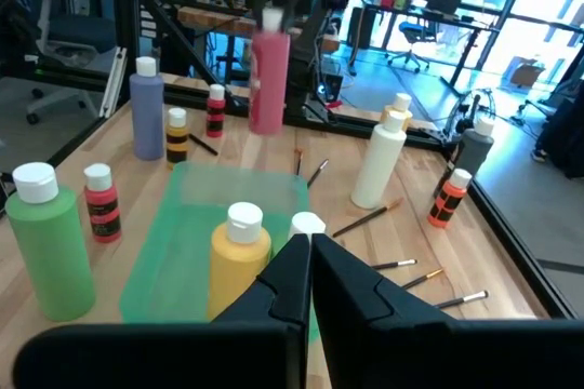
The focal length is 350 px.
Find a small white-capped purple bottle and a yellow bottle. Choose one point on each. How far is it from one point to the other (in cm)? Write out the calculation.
Small white-capped purple bottle: pixel (145, 81), depth ≈ 52.2 cm
Yellow bottle: pixel (401, 102), depth ≈ 59.5 cm
Offset in the image plane ≈ 40.6 cm
Depth offset = 59.5 - 52.2 = 7.3 cm
Total distance = √(offset in the image plane² + depth offset²) = √(40.6² + 7.3²) = 41.3 cm
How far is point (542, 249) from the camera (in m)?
2.046
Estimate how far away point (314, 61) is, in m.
0.722
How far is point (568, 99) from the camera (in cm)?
300.8
